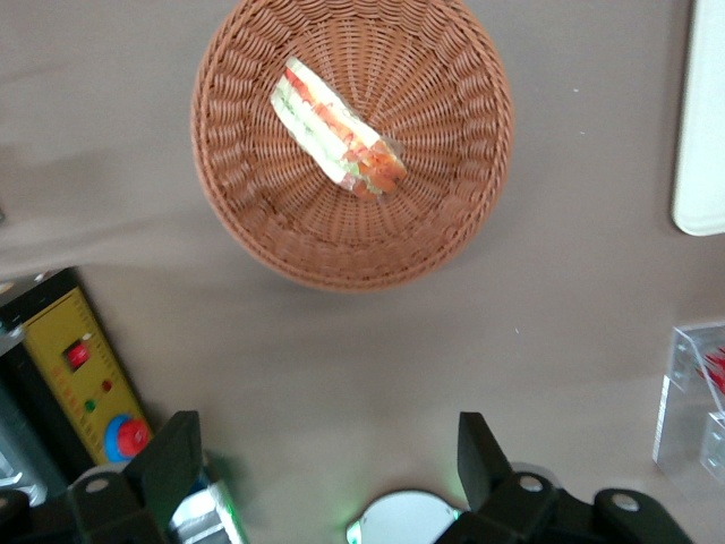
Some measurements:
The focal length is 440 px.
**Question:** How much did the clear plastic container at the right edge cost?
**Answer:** I can't tell its price from the photo.

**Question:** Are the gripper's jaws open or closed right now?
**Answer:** The gripper is open, with a wide gap between its two black jaws.

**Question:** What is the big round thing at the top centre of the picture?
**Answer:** It's a round, brown woven wicker basket.

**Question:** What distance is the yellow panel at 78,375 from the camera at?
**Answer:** That's 47.1 cm.

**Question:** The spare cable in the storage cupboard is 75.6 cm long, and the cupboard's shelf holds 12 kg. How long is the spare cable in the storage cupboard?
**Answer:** 75.6 cm

